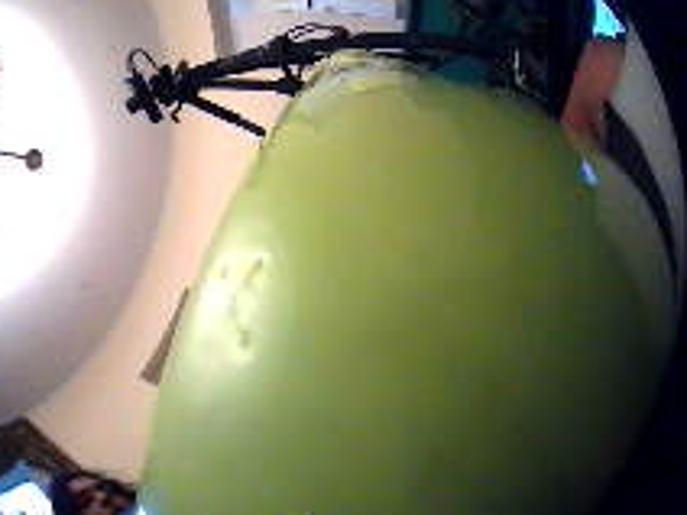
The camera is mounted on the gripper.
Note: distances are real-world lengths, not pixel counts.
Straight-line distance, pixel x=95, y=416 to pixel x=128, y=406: 0.5 metres.
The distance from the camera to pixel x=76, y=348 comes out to 2.2 metres.
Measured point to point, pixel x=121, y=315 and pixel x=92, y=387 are 1.6 metres apart.
